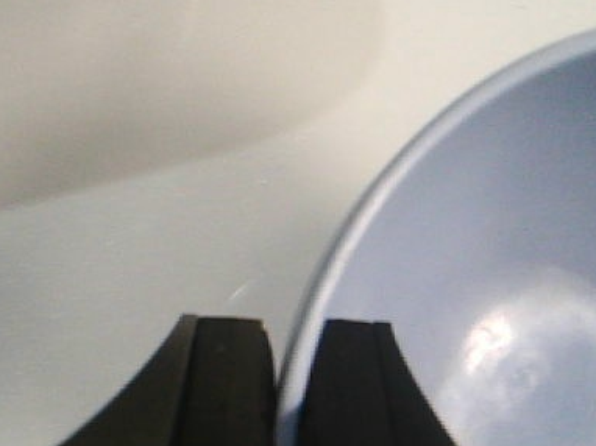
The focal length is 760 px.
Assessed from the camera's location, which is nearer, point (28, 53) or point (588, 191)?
point (588, 191)

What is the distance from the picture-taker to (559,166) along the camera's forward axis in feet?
0.49

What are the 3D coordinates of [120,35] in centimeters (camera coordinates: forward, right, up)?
(27.8, -6.5, 6.9)

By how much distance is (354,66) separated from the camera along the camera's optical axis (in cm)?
29.1

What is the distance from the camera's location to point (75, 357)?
256mm

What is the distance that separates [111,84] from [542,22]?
0.17 metres

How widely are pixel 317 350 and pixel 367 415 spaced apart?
17 millimetres

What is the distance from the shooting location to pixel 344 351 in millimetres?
107

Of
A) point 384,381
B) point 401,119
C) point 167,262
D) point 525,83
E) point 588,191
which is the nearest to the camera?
point 384,381

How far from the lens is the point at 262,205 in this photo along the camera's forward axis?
0.28 meters

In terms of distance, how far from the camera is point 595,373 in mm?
166

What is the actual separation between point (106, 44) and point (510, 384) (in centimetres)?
19.0

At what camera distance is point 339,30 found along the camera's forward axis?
0.29 meters

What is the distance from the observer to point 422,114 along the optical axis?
0.959ft

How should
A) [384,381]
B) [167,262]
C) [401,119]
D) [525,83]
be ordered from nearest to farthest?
[384,381], [525,83], [167,262], [401,119]

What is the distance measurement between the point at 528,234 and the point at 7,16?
0.20 m

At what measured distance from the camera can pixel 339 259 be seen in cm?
12.8

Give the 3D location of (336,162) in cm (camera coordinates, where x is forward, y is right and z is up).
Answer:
(28.3, 1.4, 2.2)

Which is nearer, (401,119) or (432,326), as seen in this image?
(432,326)

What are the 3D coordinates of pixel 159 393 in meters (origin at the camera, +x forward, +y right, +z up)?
(0.092, -0.016, -0.020)

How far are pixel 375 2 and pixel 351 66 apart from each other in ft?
0.09

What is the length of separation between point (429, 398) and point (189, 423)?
0.258ft

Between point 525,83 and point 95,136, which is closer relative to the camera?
point 525,83
